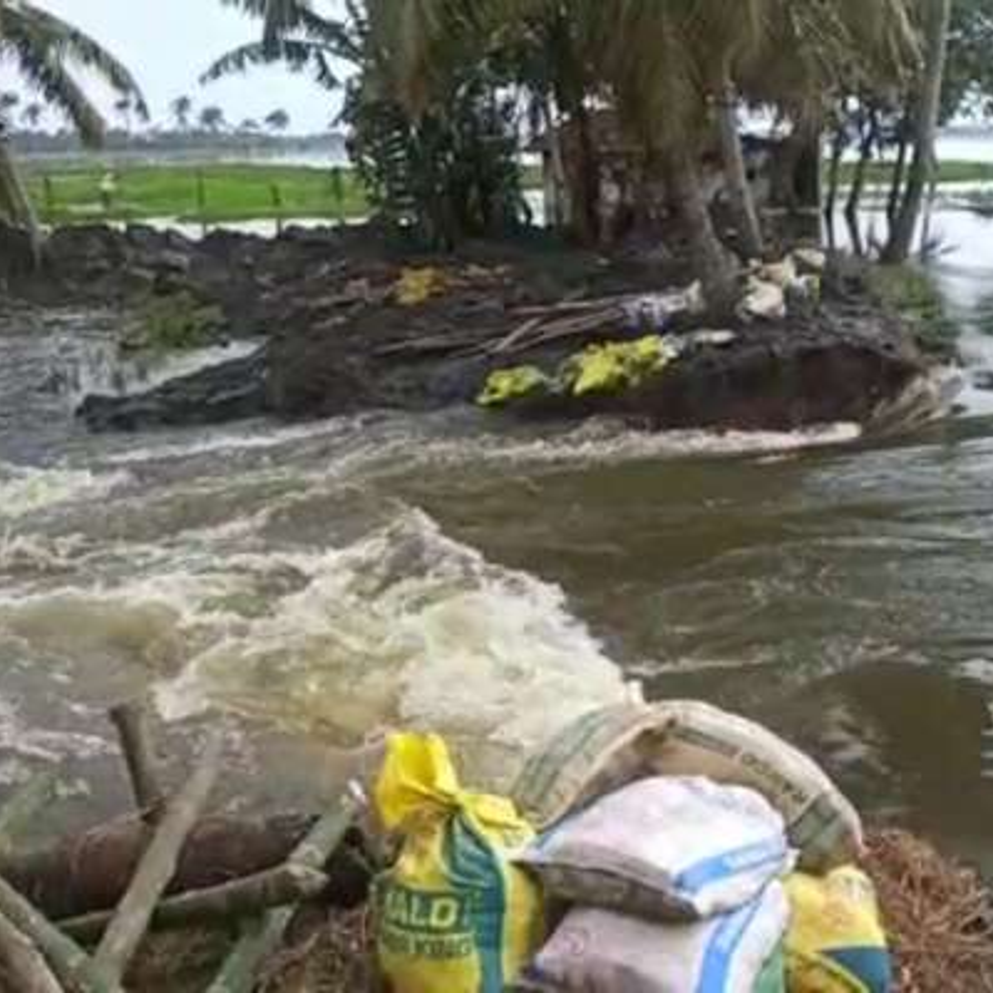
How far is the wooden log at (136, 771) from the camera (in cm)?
440.2
